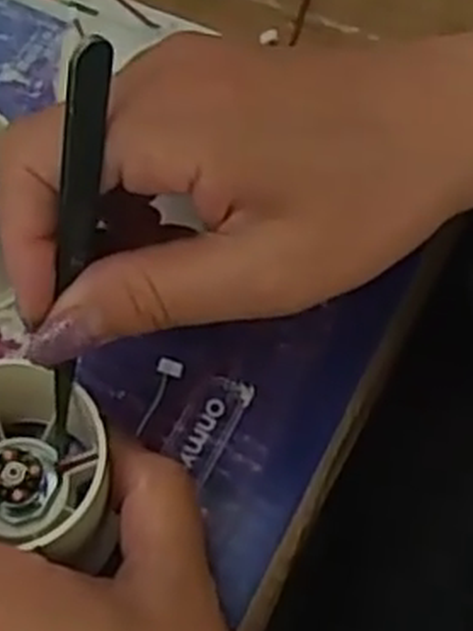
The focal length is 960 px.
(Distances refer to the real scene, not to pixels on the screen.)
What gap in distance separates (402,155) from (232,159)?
0.042m

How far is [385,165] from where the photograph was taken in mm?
220

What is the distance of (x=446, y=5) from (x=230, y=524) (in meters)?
0.213

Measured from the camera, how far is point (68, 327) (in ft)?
0.736

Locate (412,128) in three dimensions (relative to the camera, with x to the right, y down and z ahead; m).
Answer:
(0.041, -0.043, 0.223)

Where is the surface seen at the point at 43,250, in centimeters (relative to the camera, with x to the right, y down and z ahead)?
(-4.4, -1.5, 21.7)

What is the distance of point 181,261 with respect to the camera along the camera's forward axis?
22.2 cm

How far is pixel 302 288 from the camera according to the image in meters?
0.221

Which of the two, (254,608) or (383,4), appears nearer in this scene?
(254,608)

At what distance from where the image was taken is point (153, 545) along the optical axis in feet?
0.814

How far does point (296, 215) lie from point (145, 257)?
0.037 metres

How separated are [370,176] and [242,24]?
0.558ft

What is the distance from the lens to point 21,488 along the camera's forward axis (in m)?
0.262

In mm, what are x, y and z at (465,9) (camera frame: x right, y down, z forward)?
(88, -118, 368)

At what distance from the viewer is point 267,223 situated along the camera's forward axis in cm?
21.7

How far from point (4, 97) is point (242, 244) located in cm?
17.0

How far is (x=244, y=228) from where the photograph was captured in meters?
0.221

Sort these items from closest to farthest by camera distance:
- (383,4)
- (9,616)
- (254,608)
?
(9,616), (254,608), (383,4)

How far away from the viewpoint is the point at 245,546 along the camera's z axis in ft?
0.949

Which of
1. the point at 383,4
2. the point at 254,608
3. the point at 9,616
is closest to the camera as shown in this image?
the point at 9,616

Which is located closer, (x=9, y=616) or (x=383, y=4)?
(x=9, y=616)

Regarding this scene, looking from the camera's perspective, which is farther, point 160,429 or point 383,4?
point 383,4
